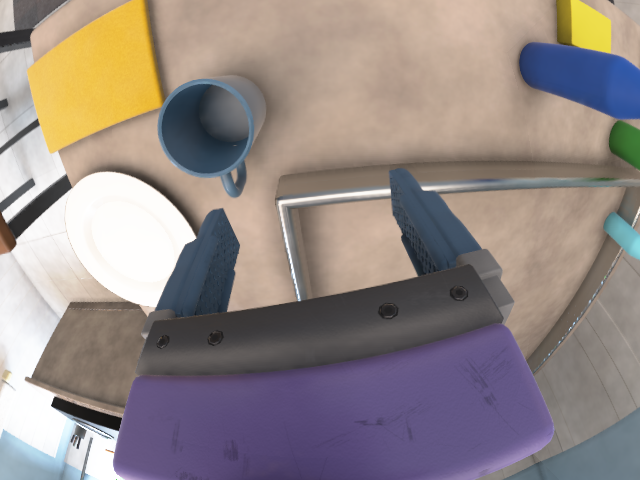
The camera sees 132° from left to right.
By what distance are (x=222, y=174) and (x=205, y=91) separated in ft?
0.382

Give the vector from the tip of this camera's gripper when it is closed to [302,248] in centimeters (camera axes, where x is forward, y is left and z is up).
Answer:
(20.4, 1.6, -2.8)

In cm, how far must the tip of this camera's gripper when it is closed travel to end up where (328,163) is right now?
18.1

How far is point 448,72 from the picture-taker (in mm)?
253

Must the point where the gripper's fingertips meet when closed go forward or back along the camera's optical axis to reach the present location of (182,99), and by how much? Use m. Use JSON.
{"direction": "forward", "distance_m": 0.050}

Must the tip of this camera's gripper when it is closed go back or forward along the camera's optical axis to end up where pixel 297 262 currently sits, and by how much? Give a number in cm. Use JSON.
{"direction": "forward", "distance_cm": 17.4}

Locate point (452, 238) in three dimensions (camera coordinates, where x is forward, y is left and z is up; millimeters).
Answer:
(88, -45, 1)

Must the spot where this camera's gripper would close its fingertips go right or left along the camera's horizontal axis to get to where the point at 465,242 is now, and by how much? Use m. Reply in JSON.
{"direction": "right", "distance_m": 0.055}

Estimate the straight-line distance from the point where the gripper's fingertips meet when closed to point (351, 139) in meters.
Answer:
0.183

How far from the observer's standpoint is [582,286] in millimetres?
516

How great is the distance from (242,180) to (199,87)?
0.344ft

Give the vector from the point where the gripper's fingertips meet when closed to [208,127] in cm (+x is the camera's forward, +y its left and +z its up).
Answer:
(12.2, 11.8, 10.8)

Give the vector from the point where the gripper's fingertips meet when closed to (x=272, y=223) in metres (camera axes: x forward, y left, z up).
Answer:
(0.210, 0.057, 0.005)

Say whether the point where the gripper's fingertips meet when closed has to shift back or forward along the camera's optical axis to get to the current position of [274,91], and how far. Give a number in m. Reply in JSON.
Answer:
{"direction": "forward", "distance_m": 0.111}

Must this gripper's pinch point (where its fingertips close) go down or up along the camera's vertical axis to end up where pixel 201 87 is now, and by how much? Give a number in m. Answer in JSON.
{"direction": "up", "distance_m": 0.129}

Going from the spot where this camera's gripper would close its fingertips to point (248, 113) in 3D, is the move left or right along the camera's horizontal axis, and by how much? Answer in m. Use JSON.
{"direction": "left", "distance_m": 0.048}

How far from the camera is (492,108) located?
0.904 feet

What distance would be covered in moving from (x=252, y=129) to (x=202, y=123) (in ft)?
0.383

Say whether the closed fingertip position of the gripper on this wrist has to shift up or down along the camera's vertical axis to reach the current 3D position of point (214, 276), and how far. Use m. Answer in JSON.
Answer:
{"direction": "down", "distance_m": 0.034}

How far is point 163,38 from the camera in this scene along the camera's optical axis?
0.211m
